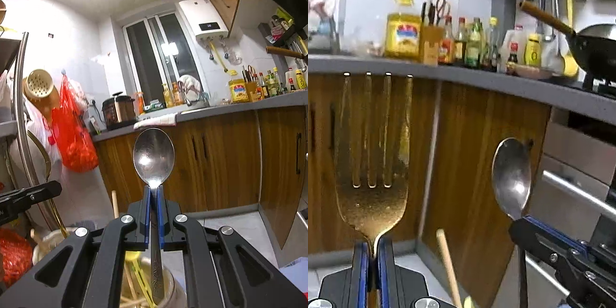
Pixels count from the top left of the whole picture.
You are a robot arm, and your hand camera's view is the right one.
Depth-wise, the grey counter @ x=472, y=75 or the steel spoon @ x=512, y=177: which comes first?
steel spoon
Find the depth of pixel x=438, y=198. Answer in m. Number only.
1.089
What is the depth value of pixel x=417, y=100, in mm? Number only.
1010
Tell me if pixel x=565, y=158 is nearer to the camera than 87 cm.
yep
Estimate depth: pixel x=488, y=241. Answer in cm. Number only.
86.2
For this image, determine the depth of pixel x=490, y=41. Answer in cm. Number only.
134.6
